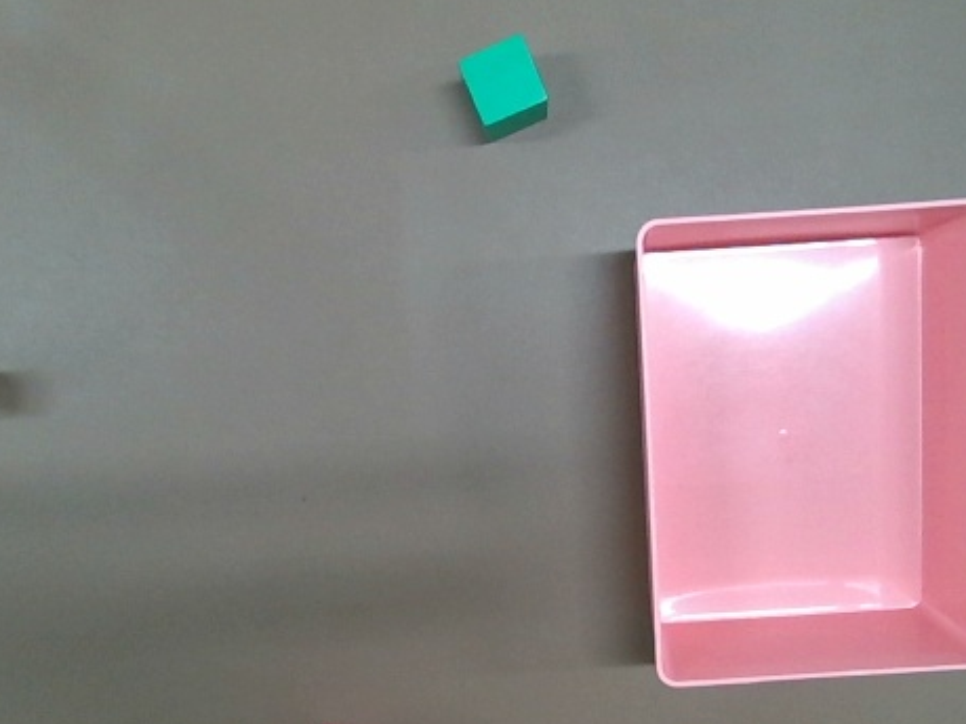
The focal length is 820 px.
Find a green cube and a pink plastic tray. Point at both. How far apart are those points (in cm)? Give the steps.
Green cube: pixel (508, 91), depth ≈ 56.8 cm
Pink plastic tray: pixel (826, 344), depth ≈ 63.6 cm
Difference in the image plane ≈ 29.9 cm
Depth difference = 63.6 - 56.8 = 6.8 cm
Distance = √(difference in the image plane² + depth difference²) = √(29.9² + 6.8²) = 30.7 cm
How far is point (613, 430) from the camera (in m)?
0.650
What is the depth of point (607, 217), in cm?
62.7
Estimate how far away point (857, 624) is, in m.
0.646
